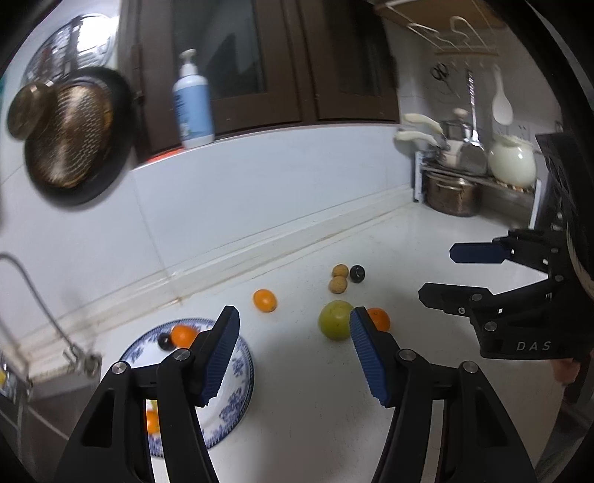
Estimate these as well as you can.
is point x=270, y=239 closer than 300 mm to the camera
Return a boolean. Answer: False
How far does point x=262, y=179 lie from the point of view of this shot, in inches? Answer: Roughly 15.7 in.
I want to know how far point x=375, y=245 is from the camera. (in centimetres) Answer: Roughly 45.8 cm.
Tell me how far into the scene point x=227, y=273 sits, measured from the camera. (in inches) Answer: Roughly 16.4 in.
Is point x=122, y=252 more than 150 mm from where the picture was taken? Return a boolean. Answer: True
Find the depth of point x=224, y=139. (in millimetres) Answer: Roughly 369 mm.
